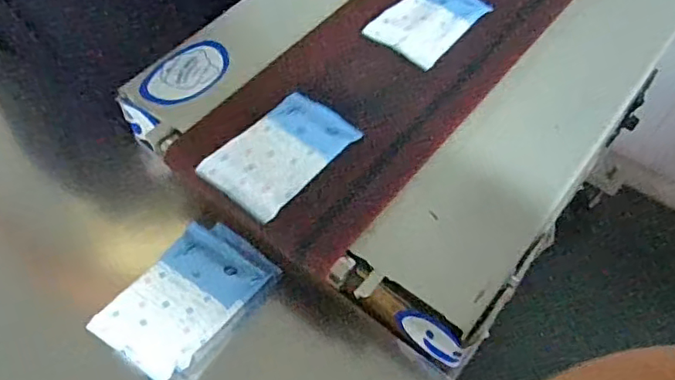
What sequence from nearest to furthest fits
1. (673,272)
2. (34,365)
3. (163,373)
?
(163,373), (34,365), (673,272)

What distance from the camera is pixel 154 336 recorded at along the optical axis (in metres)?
0.49

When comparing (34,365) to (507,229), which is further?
(34,365)

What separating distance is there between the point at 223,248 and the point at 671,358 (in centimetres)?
38.3

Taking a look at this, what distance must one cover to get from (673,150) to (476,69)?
1166 mm

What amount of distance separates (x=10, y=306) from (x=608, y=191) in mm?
1297

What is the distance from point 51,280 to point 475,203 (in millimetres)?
785

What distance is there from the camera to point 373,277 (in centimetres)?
48.7

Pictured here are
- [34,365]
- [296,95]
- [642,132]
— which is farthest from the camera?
[642,132]

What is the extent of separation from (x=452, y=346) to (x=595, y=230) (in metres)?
1.10

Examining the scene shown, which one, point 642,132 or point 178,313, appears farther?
point 642,132

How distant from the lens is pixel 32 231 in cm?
98.3

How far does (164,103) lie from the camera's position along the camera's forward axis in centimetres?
59.9

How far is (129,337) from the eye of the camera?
0.49 m

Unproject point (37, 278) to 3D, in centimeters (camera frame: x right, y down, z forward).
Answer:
(-50.1, 14.9, 98.4)

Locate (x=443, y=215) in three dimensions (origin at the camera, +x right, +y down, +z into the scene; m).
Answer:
(0.095, 0.023, 0.513)

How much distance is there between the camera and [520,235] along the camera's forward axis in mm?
501

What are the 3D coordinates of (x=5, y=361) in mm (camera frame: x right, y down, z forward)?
(-531, 274, 937)

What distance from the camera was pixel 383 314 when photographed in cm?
54.1

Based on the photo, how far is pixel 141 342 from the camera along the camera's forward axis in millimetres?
492

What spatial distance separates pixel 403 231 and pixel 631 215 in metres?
1.13

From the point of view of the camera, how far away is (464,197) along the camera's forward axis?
0.51m
